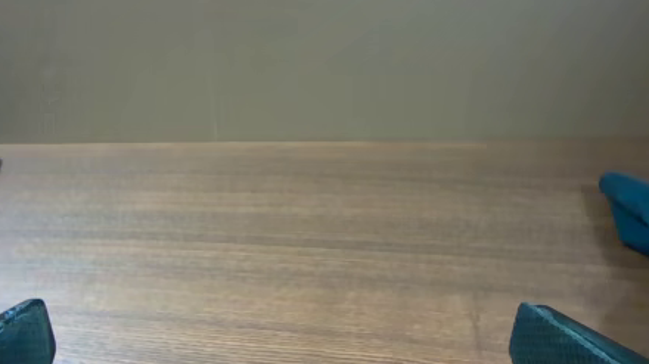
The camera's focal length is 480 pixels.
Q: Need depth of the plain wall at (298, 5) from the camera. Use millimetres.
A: The depth is 545 millimetres.
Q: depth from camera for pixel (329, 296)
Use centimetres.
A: Somewhere near 37.7 centimetres.
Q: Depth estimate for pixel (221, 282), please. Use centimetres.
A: Close to 39.6 centimetres.
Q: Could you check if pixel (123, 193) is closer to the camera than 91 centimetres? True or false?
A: True.
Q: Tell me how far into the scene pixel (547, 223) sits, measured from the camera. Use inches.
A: Close to 17.7 inches.
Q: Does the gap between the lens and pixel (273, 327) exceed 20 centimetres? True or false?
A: True.
